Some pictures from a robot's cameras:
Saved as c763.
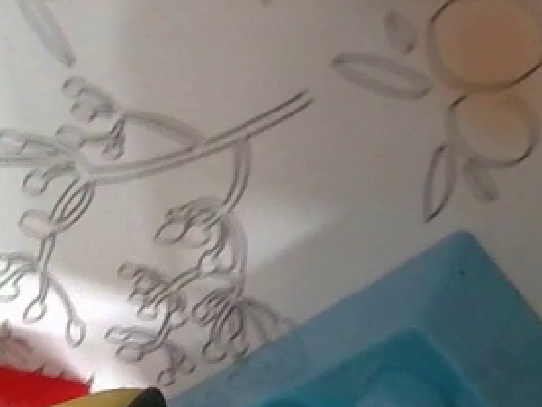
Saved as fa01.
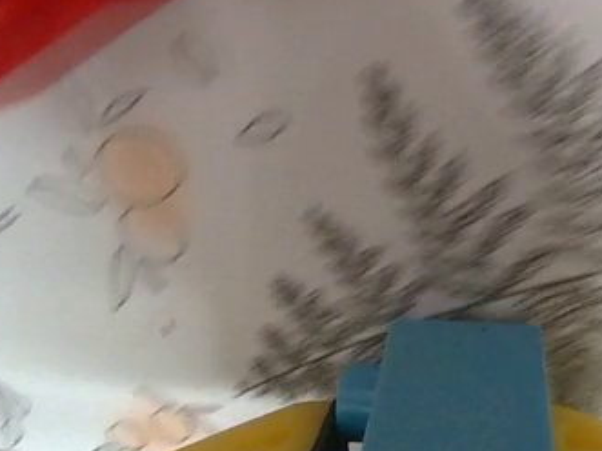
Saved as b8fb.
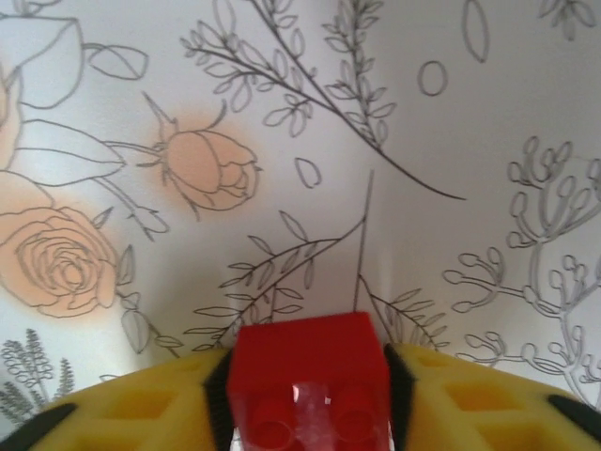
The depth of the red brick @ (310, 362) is 0.077 m.
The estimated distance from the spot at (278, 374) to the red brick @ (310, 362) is 0.007 m.
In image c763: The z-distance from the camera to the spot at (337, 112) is 0.088 m.
